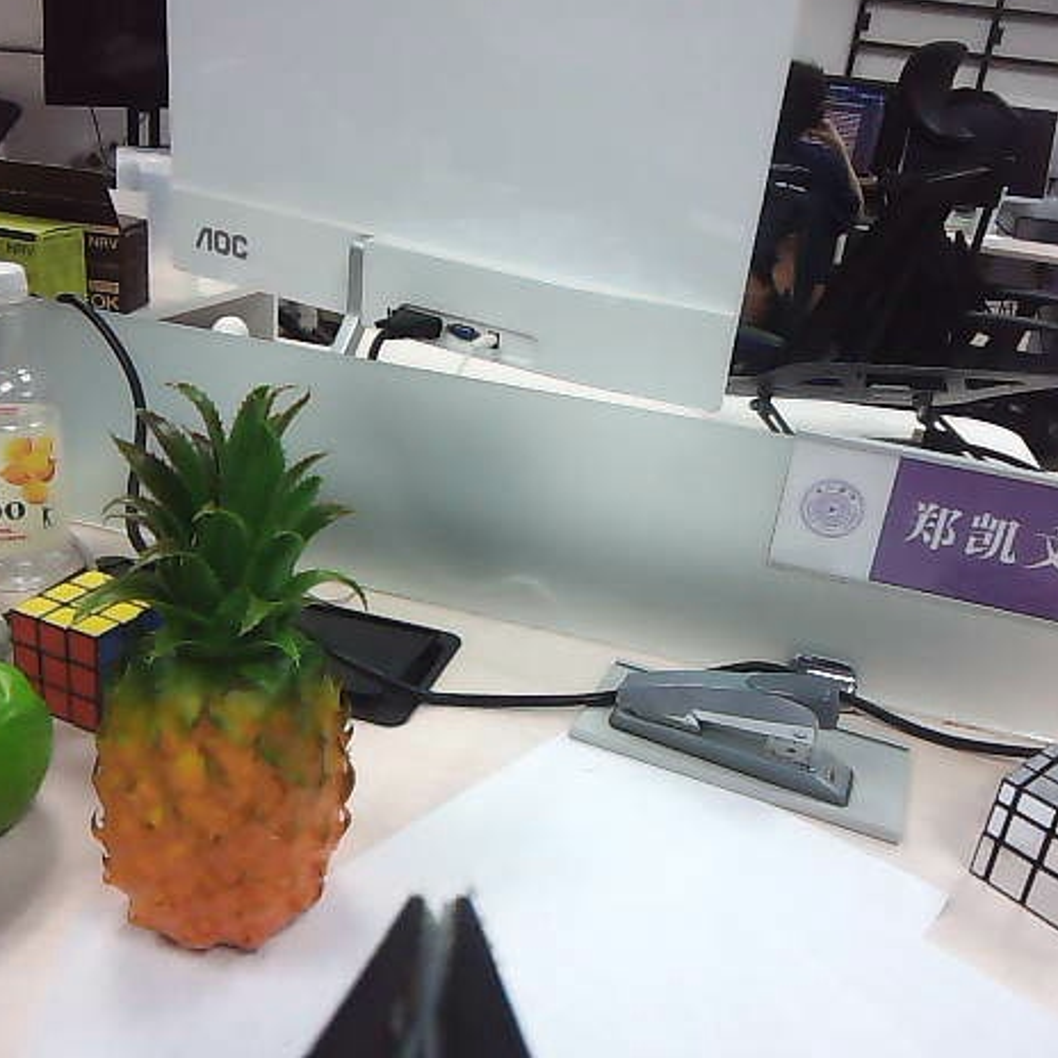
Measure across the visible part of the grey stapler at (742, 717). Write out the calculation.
True span: about 5.4 cm
Opposite edges: (726, 766), (757, 673)
Span in pixels = sqrt((757 - 726)^2 + (766 - 673)^2) = 98 px
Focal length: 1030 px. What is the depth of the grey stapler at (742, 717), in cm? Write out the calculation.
Distance from the camera = focal length * true span / span in pixels = 1030 * 5.4 / 98 = 56.8 cm
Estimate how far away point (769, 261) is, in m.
3.05
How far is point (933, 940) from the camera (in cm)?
46.9
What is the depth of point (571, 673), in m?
0.65
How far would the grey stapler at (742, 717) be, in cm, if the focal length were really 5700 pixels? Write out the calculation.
Distance from the camera = focal length * true span / span in pixels = 5700 * 5.4 / 98 = 314.1 cm
